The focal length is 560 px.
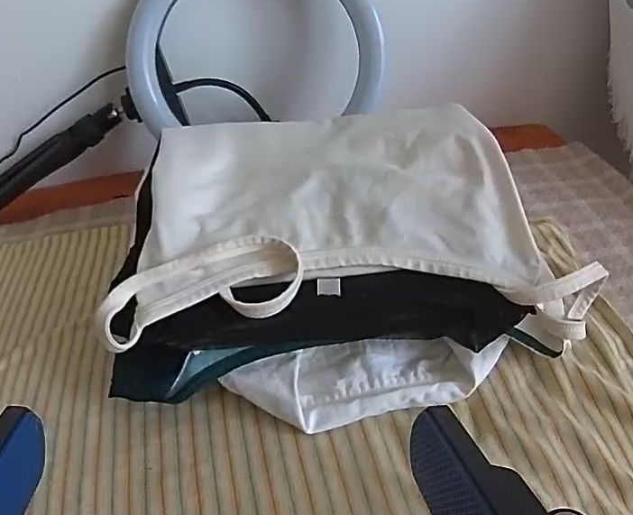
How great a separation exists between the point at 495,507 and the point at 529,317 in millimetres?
247

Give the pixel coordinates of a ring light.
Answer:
(257, 25)

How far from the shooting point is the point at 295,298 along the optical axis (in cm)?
31.0

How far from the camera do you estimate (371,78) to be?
0.51 meters

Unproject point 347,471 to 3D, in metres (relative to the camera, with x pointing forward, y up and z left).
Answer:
(0.277, -0.112, -0.019)

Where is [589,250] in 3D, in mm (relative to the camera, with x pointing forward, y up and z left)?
(436, 6, -235)

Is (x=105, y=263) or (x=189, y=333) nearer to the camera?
(x=189, y=333)

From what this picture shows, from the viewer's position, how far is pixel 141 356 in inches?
12.01

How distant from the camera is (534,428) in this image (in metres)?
0.29

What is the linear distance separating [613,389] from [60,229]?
1.568ft

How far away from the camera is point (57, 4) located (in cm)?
46.9

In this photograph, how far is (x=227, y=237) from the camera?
326 millimetres

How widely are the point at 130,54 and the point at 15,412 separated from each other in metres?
0.46

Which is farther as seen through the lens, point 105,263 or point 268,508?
point 105,263

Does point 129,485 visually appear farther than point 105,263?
No

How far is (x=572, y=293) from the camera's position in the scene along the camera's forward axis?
11.89 inches

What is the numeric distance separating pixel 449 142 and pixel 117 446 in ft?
0.92

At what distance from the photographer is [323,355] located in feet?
1.05
